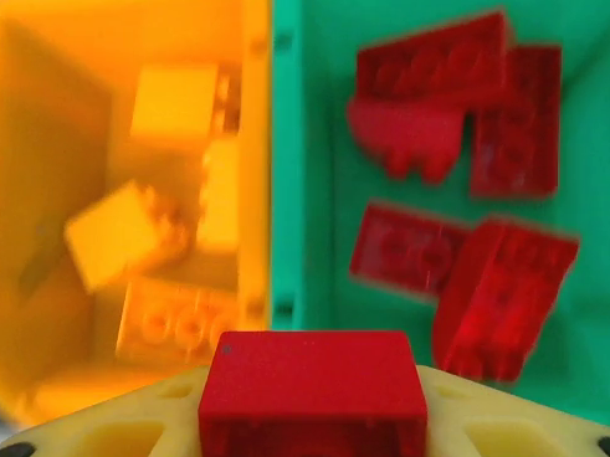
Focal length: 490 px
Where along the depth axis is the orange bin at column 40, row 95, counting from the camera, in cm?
About 21 centimeters

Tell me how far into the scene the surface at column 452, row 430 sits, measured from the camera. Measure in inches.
About 3 inches

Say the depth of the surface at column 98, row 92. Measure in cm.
About 25 centimeters

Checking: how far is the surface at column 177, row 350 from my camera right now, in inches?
About 8 inches

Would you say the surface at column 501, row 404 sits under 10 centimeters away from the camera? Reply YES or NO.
YES

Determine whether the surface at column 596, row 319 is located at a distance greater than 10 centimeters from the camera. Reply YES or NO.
YES

